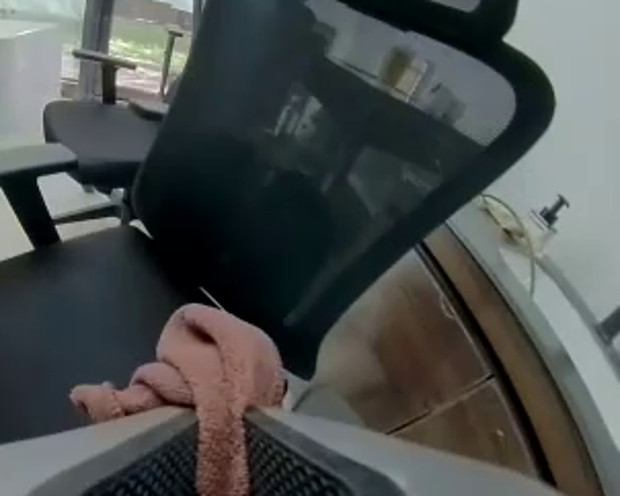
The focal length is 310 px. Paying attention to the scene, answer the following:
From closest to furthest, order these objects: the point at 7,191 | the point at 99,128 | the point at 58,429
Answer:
the point at 58,429
the point at 7,191
the point at 99,128

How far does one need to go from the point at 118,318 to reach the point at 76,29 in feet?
7.776

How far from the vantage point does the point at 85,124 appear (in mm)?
755

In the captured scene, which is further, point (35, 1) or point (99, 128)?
point (35, 1)

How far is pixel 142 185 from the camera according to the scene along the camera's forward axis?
20.44 inches

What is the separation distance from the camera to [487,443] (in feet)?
1.269

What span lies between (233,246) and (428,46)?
0.371 metres

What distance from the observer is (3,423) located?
234 mm

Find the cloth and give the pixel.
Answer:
[200,353]

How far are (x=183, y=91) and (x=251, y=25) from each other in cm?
15.7

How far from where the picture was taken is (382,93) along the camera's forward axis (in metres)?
0.352

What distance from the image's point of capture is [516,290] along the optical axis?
436mm

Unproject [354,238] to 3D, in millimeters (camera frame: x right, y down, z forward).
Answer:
(54, -11, 382)

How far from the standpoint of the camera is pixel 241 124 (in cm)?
42.6

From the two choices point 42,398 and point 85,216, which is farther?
point 85,216

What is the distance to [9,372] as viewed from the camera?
0.908 ft

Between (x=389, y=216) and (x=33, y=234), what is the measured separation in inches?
22.72

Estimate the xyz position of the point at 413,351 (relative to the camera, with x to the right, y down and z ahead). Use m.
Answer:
(0.188, 0.181, 0.546)
